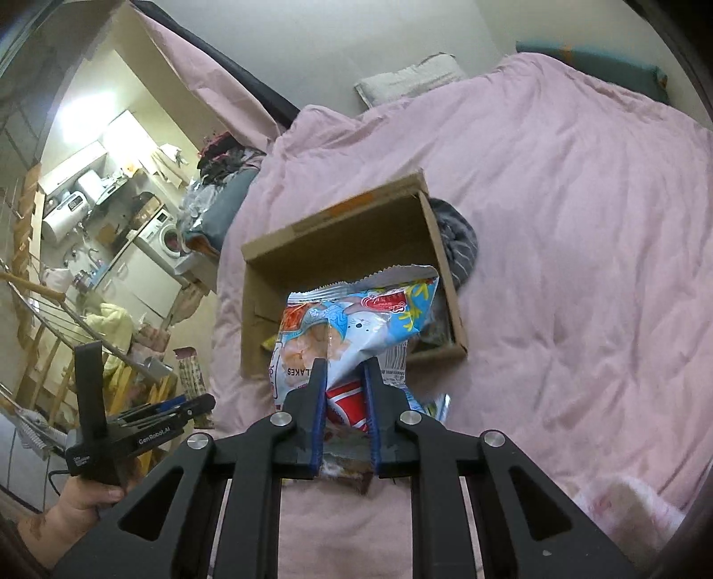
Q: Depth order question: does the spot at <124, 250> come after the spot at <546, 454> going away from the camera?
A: yep
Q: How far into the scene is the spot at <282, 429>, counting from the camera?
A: 0.072 metres
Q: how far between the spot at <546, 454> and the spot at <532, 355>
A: 0.115 metres
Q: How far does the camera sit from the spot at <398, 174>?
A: 0.621 metres
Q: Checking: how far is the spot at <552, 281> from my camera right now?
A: 0.276 metres
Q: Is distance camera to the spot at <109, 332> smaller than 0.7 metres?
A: nope
